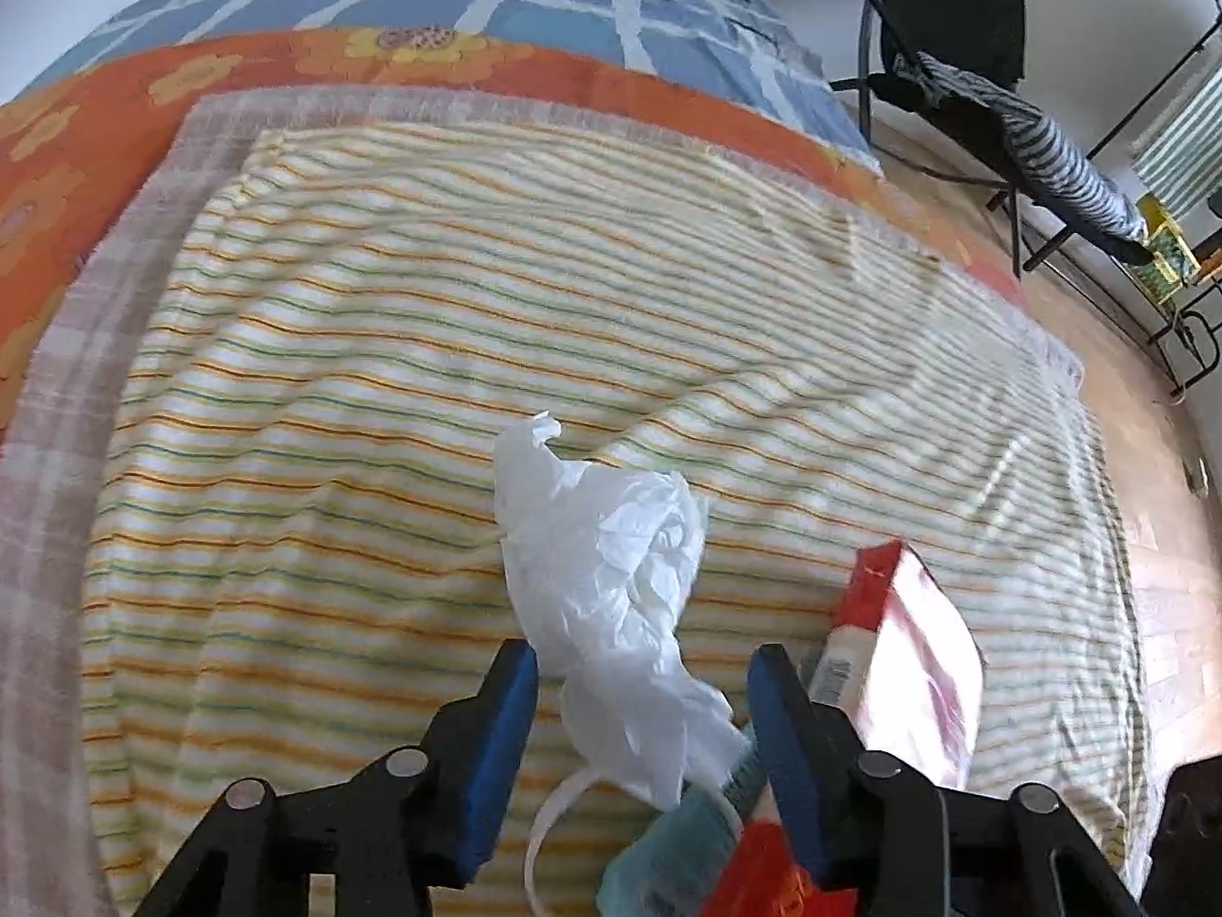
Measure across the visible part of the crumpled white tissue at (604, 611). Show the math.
Actual size ≈ 4.2 cm
Opposite edges: (519, 625), (688, 599)
Apparent size = sqrt((688 - 519)^2 + (625 - 599)^2) = 171 px
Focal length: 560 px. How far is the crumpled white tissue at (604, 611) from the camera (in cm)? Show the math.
Distance = focal length * actual size / apparent size = 560 * 4.2 / 171 = 13.8 cm
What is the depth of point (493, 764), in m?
0.080
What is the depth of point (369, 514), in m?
0.140
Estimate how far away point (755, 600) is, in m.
0.173
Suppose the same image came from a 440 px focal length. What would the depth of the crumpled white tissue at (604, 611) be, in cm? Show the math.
Distance = focal length * actual size / apparent size = 440 * 4.2 / 171 = 10.8 cm
